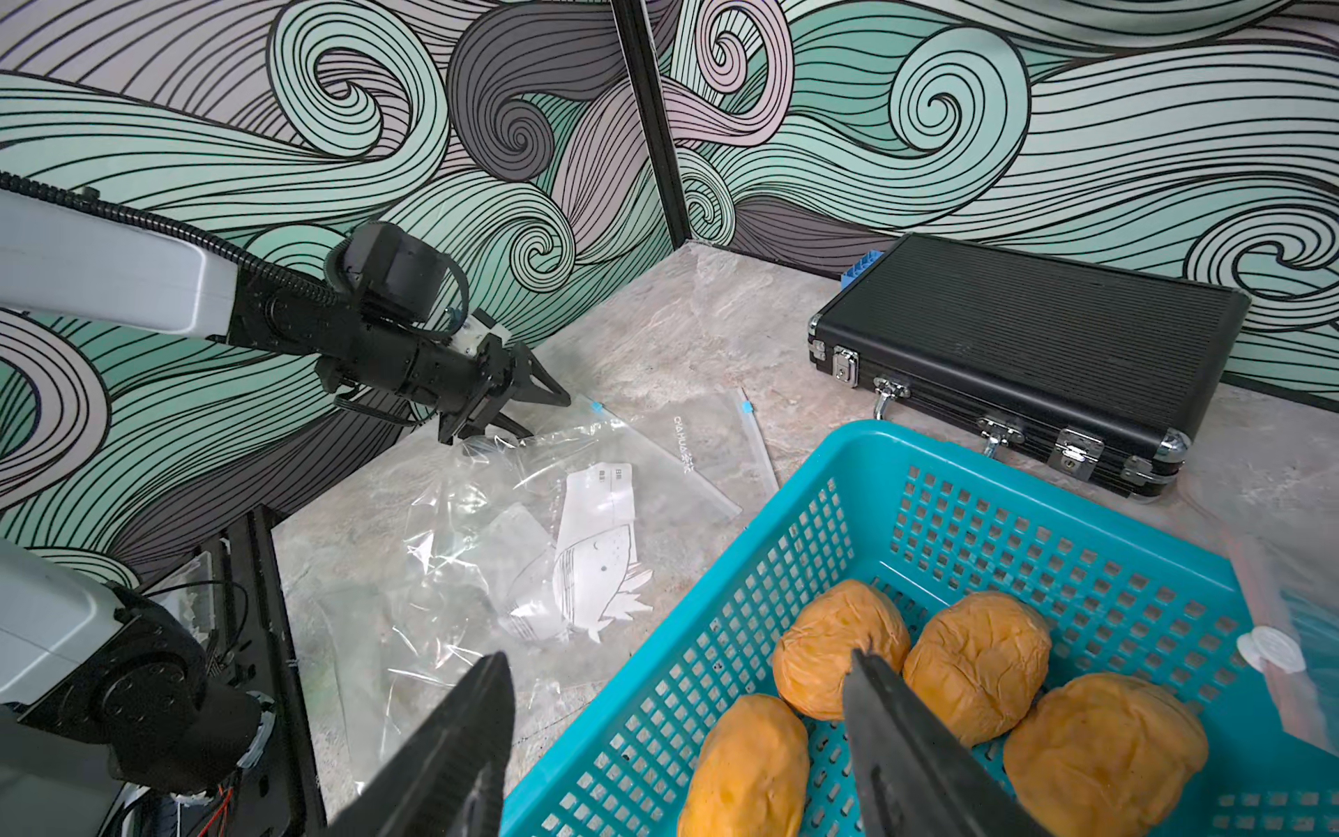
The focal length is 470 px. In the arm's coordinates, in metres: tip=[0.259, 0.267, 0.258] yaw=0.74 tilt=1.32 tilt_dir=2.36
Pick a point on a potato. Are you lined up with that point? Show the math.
Potato: at (746, 792)
Spot straight below the gripper: below the picture
Offset right in the picture ≈ -0.007 m
Offset up in the picture ≈ 0.024 m
Picture right, in the arm's axes = (cos(yaw), sin(yaw)) = (cos(0.74), sin(0.74)) = (0.738, 0.674)
Picture up, in the arm's axes = (-sin(yaw), cos(yaw)) = (-0.674, 0.738)
Move = offset right * picture right + offset up * picture up = -0.007 * (0.738, 0.674) + 0.024 * (-0.674, 0.738) = (-0.021, 0.013) m
New position = tip + move = (0.259, 0.267) + (-0.021, 0.013) = (0.238, 0.280) m
Distance to move = sqrt((-0.021)^2 + 0.013^2) = 0.025 m
Lined up (within 0.02 m)? 0.025 >= 0.02, so no
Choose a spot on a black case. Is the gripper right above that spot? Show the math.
Black case: at (1062, 356)
Spot straight below the gripper: below the picture
Offset right in the picture ≈ 0.281 m
Offset up in the picture ≈ 0.285 m
Picture right, in the arm's axes = (cos(yaw), sin(yaw)) = (cos(0.74), sin(0.74)) = (0.738, 0.674)
Picture up, in the arm's axes = (-sin(yaw), cos(yaw)) = (-0.674, 0.738)
Move = offset right * picture right + offset up * picture up = 0.281 * (0.738, 0.674) + 0.285 * (-0.674, 0.738) = (0.015, 0.400) m
New position = tip + move = (0.259, 0.267) + (0.015, 0.400) = (0.274, 0.667) m
Distance to move = sqrt(0.015^2 + 0.400^2) = 0.400 m
Lined up (within 0.02 m)? 0.400 >= 0.02, so no
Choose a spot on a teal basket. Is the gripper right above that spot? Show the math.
Teal basket: at (899, 513)
Spot straight below the gripper: below the picture
Offset right in the picture ≈ 0.117 m
Offset up in the picture ≈ 0.174 m
Picture right, in the arm's axes = (cos(yaw), sin(yaw)) = (cos(0.74), sin(0.74)) = (0.738, 0.674)
Picture up, in the arm's axes = (-sin(yaw), cos(yaw)) = (-0.674, 0.738)
Move = offset right * picture right + offset up * picture up = 0.117 * (0.738, 0.674) + 0.174 * (-0.674, 0.738) = (-0.031, 0.207) m
New position = tip + move = (0.259, 0.267) + (-0.031, 0.207) = (0.228, 0.474) m
Distance to move = sqrt((-0.031)^2 + 0.207^2) = 0.209 m
Lined up (within 0.02 m)? 0.209 >= 0.02, so no
